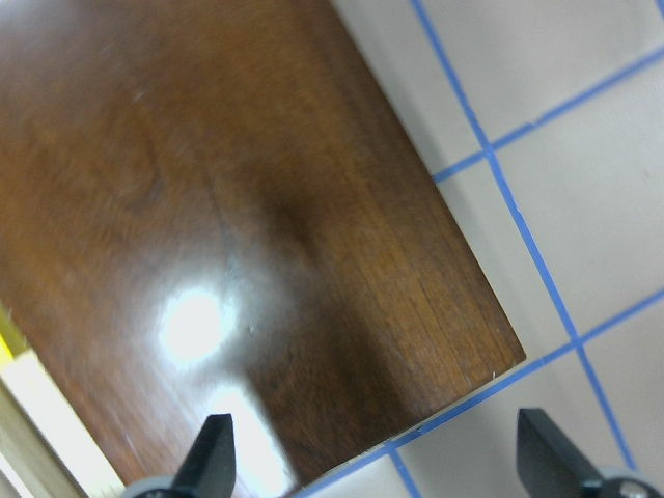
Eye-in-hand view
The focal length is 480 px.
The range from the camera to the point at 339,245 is 12 inches.
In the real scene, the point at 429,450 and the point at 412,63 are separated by 17 inches, point to point.
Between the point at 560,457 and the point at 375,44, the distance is 18 inches.
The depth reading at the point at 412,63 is 19 inches.
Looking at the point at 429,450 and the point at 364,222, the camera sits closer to the point at 364,222.
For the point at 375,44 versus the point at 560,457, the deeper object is the point at 375,44.
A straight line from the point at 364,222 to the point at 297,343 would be 3 inches long.
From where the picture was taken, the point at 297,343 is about 12 inches away.
